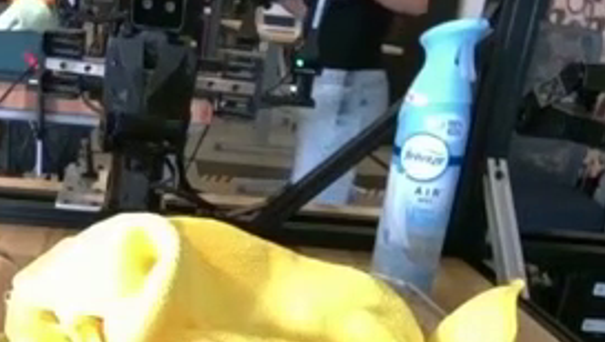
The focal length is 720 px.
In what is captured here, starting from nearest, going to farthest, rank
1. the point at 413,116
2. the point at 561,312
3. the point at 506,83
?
the point at 413,116, the point at 506,83, the point at 561,312

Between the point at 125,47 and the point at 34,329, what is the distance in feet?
1.110

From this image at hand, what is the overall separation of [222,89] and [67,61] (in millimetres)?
132

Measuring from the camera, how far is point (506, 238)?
2.488ft

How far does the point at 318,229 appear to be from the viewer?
804mm

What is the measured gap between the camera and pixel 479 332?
30.2cm

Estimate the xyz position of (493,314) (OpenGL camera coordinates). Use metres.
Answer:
(0.076, -0.059, -0.306)

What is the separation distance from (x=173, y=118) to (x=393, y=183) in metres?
0.219

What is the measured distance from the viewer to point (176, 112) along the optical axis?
57.5cm

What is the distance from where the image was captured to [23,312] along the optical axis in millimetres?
267

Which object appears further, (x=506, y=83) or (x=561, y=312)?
(x=561, y=312)

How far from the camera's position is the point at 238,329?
0.906 ft

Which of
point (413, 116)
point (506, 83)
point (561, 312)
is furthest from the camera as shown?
point (561, 312)

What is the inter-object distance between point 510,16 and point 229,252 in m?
0.545

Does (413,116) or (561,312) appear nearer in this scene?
(413,116)

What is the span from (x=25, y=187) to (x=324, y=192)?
34.7 centimetres

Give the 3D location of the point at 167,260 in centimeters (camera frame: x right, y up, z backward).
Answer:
(-4.8, -3.2, -25.1)

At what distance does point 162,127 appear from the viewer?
1.899 ft

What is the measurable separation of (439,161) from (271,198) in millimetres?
201

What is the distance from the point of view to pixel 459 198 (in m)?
0.808

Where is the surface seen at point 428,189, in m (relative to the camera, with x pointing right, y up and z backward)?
(0.107, -0.019, -0.668)

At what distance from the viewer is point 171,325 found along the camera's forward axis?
9.67 inches
